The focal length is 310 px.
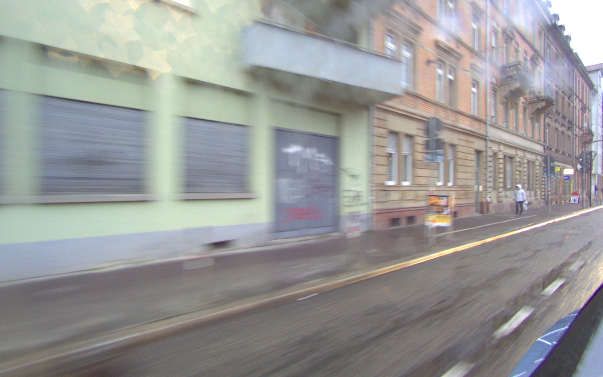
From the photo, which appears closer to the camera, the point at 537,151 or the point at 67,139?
the point at 67,139

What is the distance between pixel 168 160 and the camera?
6.15m

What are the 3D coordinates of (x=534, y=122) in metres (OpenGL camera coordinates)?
(17.71, 4.47, -23.35)

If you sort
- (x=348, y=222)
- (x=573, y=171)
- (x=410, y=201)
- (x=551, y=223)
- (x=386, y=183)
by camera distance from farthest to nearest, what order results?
1. (x=573, y=171)
2. (x=551, y=223)
3. (x=410, y=201)
4. (x=386, y=183)
5. (x=348, y=222)

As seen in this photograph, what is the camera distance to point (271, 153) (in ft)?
25.3

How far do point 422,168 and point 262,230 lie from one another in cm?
787

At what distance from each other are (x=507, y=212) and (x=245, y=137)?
54.3 feet

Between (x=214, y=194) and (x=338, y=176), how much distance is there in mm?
4218

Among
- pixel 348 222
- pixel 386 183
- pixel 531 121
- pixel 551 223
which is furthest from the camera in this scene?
pixel 531 121

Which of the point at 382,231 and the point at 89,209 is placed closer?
the point at 89,209

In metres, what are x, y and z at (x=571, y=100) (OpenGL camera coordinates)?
(28.16, 8.39, -32.01)

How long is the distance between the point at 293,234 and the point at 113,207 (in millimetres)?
4381

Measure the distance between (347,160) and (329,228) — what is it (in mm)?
2104

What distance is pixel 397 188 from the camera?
11401 millimetres

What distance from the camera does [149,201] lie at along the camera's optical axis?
590cm

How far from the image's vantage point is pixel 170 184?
619 centimetres

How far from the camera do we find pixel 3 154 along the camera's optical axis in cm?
476

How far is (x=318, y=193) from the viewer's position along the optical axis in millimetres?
9046

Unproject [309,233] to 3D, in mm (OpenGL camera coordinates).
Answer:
(343, -1317, -8790)

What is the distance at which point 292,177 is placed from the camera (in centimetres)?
839

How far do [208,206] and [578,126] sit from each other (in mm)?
43953

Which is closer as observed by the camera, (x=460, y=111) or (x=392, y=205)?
(x=392, y=205)

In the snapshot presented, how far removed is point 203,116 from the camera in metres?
6.79
